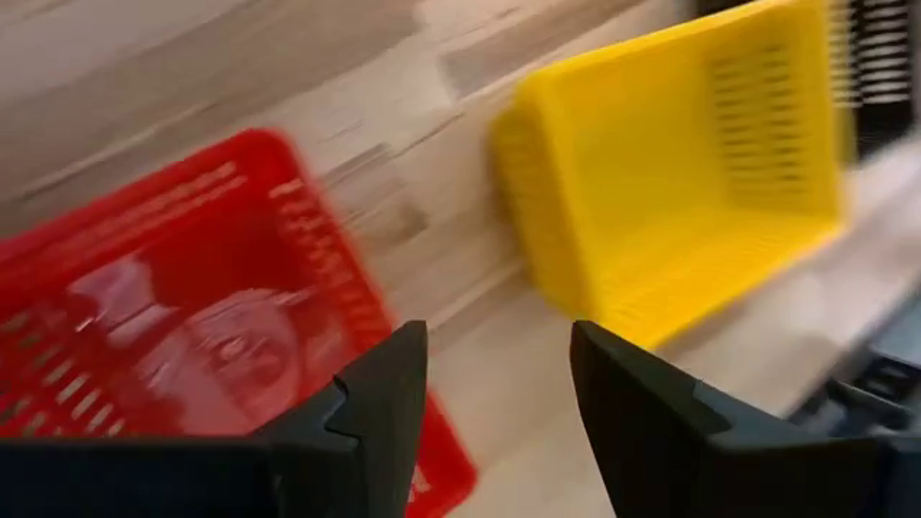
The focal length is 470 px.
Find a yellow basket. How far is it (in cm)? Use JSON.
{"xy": [667, 135], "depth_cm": 26.9}
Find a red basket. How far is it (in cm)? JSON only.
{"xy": [190, 301], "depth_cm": 18.4}
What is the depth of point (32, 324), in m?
0.164
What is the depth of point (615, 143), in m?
0.255
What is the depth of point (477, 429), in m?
0.252
